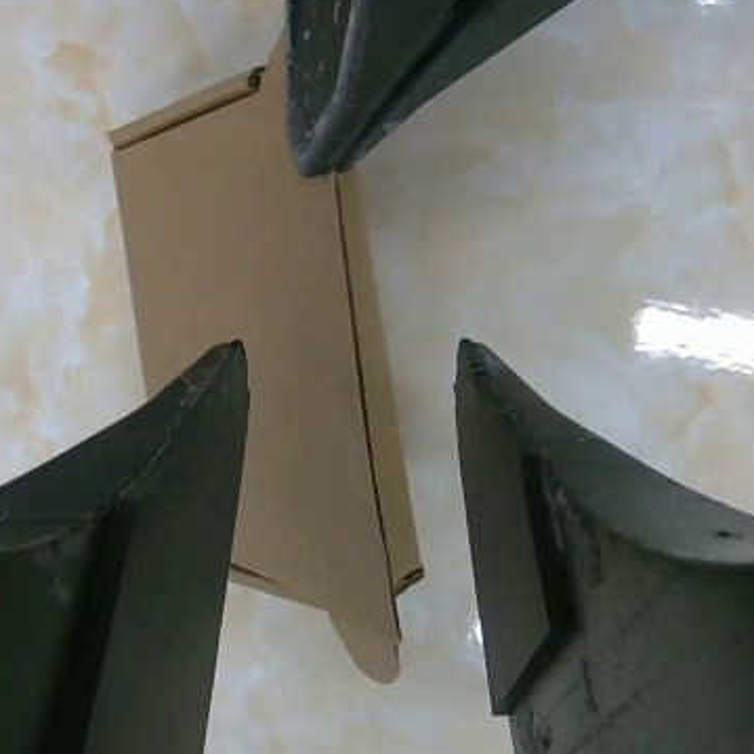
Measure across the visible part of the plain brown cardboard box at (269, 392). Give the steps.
Actual size ≈ 13.3 cm
Endpoints: (218, 85), (305, 603)
Apparent size = √((305 − 218)² + (603 − 85)²) = 525 px
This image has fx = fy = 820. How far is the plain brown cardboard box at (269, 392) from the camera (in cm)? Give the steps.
Depth = focal length × actual size / apparent size = 820 × 13.3 / 525 = 20.8 cm
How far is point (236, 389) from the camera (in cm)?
13.1
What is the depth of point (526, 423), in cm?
10.3
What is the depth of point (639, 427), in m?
0.232
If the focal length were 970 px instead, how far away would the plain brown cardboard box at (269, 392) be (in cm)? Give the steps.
Depth = focal length × actual size / apparent size = 970 × 13.3 / 525 = 24.6 cm
